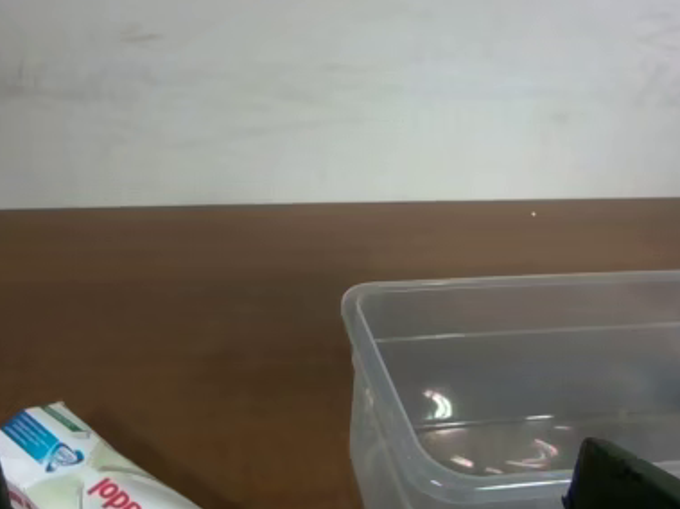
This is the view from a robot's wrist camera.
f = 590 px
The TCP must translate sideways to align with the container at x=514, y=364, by 12.4 centimetres to the right.
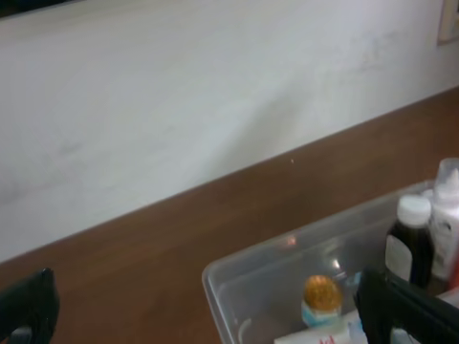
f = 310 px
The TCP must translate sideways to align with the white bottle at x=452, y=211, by 25.3 centimetres to the right.
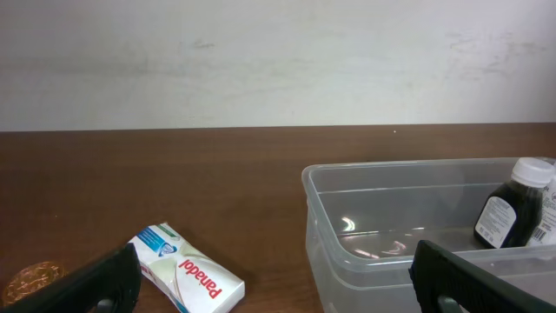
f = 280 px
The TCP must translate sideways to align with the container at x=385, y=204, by 12.4 centimetres to the right.
